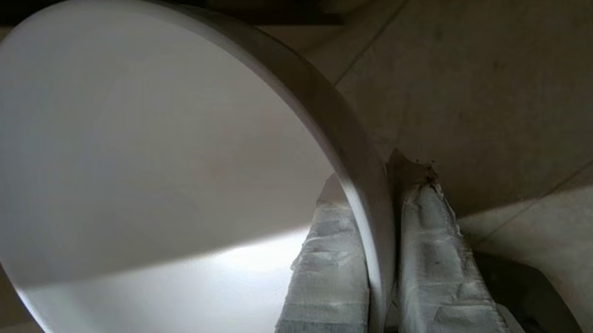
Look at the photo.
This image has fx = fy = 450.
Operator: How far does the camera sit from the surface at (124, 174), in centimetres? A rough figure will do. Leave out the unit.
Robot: 15
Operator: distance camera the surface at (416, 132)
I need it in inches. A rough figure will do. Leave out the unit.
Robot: 27
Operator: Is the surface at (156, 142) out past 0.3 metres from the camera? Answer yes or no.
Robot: No.
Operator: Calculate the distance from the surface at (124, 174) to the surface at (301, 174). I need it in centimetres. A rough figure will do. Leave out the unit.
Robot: 6
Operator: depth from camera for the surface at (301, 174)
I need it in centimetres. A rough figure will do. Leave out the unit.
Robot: 15
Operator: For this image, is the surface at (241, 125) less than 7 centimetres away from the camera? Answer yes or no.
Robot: No.
